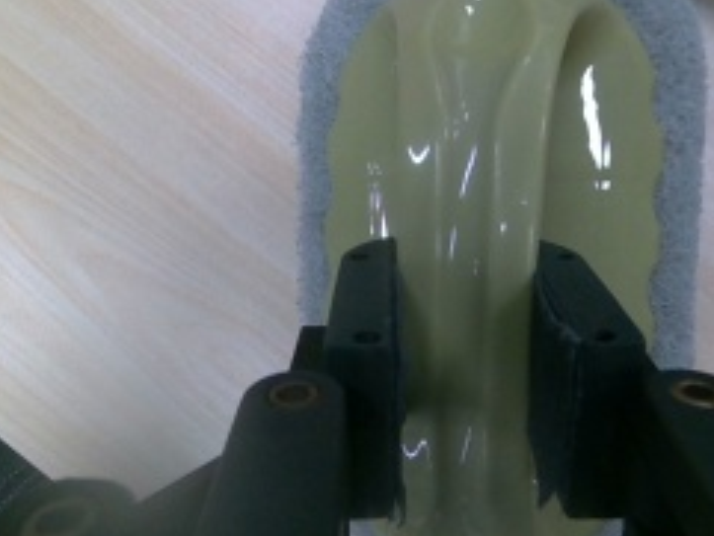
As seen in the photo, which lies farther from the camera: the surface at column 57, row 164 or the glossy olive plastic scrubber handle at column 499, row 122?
Probably the surface at column 57, row 164.
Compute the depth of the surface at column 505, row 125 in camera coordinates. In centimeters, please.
Depth: 9.5 centimeters.
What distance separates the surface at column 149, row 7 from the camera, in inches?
Maybe 8.0 inches.
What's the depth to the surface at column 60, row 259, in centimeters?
The surface at column 60, row 259 sits about 22.0 centimeters away.
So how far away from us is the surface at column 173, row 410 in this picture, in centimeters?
The depth is 22.0 centimeters.
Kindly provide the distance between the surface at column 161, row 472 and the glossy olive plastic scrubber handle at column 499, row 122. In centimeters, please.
Best guess: 18.0 centimeters.
